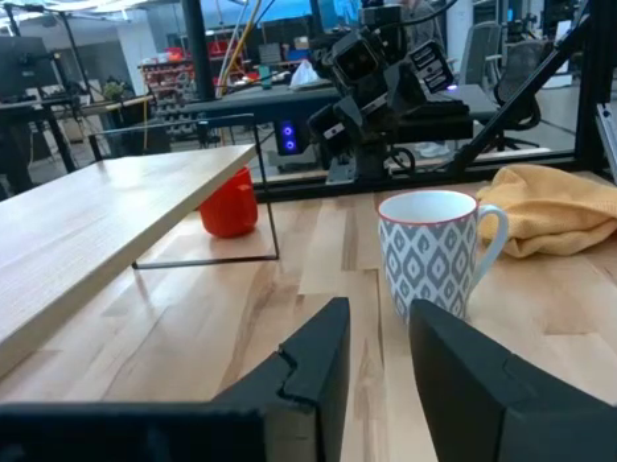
the white mug separation from fingertips: 218mm
